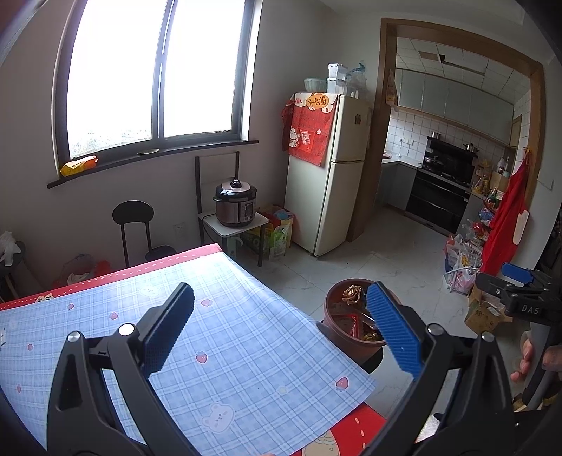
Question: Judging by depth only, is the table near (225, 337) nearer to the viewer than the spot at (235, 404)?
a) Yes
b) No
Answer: b) No

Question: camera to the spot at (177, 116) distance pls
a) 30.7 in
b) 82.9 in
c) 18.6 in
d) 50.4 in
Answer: d) 50.4 in

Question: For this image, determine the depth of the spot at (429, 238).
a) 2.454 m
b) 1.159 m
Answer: a) 2.454 m

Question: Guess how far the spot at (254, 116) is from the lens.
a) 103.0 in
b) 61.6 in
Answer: b) 61.6 in

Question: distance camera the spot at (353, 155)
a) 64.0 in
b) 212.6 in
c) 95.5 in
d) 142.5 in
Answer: a) 64.0 in

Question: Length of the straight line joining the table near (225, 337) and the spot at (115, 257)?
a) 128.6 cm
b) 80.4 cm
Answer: a) 128.6 cm

